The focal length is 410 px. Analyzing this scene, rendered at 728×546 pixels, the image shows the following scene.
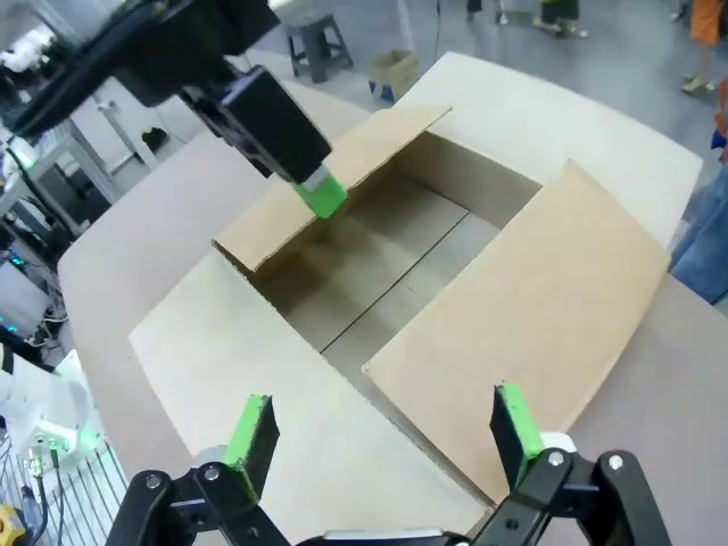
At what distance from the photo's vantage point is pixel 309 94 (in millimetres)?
709

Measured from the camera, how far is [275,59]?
2496mm

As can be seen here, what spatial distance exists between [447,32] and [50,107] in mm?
2778

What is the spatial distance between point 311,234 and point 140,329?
0.226m

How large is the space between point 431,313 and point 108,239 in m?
0.617

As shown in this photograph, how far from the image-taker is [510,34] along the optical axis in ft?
7.182

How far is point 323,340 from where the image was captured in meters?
0.420

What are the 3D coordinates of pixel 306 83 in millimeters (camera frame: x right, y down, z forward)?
(-344, -1171, 2214)

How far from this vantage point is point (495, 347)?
24.8 cm

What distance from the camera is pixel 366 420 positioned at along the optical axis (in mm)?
270

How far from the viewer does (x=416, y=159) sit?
1.580 ft

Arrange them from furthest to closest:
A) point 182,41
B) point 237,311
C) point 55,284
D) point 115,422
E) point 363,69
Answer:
point 363,69, point 55,284, point 115,422, point 237,311, point 182,41

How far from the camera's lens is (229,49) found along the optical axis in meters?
0.180

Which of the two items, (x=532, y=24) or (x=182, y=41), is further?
(x=532, y=24)

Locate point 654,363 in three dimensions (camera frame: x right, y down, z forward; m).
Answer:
(0.281, 0.078, 0.327)

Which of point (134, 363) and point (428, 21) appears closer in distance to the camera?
point (134, 363)

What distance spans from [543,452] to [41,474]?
0.760 m

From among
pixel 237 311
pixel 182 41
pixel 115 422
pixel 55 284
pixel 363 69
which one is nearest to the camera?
pixel 182 41

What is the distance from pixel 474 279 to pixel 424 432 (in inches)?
4.10

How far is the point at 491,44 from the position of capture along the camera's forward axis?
214.5 cm

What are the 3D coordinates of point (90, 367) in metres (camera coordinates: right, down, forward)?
(-0.382, 0.118, 0.477)

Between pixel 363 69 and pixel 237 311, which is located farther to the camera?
pixel 363 69

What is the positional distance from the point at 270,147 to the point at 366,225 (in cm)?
31.4
